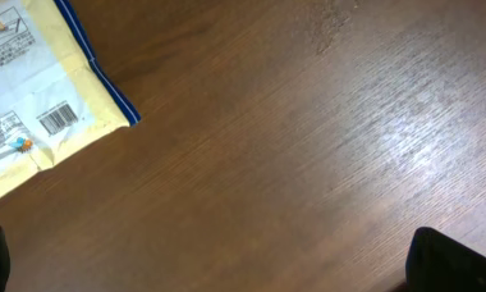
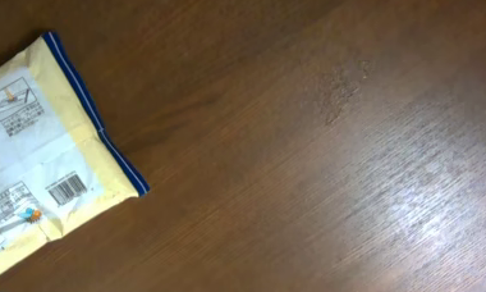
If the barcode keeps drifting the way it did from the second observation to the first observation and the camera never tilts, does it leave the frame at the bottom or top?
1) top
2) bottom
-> 1
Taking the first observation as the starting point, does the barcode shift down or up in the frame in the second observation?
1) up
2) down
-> 2
